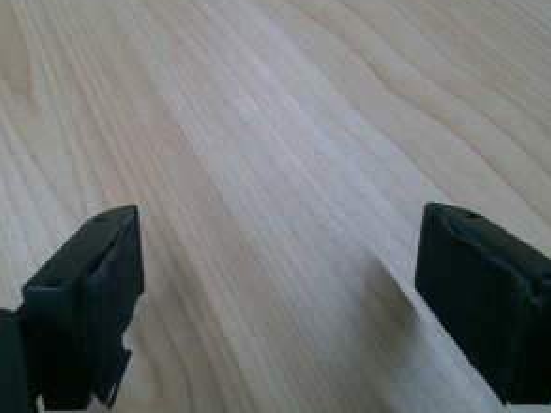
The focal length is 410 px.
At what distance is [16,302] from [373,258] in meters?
0.095

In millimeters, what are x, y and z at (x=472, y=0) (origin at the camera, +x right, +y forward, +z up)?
(76, 164, 80)

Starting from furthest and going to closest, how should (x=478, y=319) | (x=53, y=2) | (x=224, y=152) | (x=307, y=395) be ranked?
(x=53, y=2) > (x=224, y=152) > (x=307, y=395) > (x=478, y=319)

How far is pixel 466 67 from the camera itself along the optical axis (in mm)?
149

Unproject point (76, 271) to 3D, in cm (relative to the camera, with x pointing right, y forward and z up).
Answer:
(-3.2, 6.3, -1.0)

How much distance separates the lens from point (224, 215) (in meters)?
0.116

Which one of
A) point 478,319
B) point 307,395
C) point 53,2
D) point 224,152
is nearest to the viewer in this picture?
point 478,319

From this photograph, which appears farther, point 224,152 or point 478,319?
point 224,152

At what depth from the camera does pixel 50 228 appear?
0.109 meters

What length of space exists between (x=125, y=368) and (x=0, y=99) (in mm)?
96

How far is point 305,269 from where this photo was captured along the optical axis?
0.112 m

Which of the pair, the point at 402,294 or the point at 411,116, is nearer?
the point at 402,294

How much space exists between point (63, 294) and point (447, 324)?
7.2 centimetres

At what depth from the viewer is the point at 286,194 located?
121mm

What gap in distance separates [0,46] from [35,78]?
0.069ft

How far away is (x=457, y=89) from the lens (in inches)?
5.67

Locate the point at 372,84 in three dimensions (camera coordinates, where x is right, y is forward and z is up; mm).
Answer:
(33, 142, 42)

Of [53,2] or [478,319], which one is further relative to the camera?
[53,2]

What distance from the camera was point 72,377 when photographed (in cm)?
6.3

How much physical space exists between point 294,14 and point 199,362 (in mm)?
125

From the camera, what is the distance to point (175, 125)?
0.127 metres

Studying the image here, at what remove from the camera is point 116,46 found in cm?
13.9
